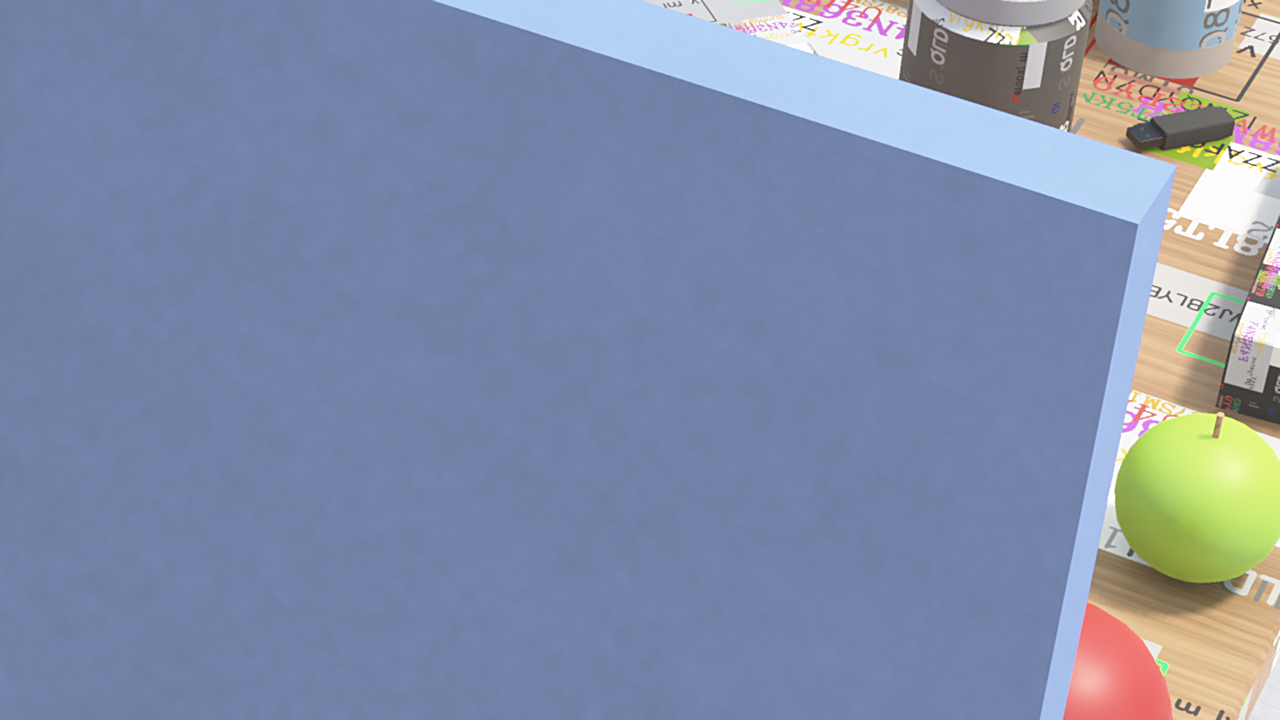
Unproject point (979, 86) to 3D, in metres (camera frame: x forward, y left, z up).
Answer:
(1.163, -0.139, 0.112)

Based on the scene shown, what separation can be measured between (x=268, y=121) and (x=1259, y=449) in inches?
21.50

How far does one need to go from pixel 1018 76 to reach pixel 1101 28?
0.166 meters

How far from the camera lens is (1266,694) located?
223.0 centimetres

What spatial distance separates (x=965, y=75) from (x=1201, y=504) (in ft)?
0.815

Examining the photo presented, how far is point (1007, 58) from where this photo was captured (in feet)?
3.785

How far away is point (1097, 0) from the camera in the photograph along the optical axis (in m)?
1.349

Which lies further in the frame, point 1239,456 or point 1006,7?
point 1006,7

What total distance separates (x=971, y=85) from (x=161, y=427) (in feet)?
2.021

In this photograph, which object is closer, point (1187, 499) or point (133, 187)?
point (133, 187)

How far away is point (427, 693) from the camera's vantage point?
24.33 inches

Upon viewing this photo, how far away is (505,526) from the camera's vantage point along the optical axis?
578 millimetres

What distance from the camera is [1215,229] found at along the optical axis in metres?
1.204

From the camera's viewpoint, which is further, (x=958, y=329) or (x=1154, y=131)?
(x=1154, y=131)

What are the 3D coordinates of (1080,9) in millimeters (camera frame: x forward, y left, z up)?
(1167, -180, 144)

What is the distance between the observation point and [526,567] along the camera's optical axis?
581 millimetres

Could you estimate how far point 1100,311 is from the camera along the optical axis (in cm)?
48.1

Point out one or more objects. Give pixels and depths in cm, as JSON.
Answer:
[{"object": "USB stick", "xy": [1183, 129], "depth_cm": 124.5}]
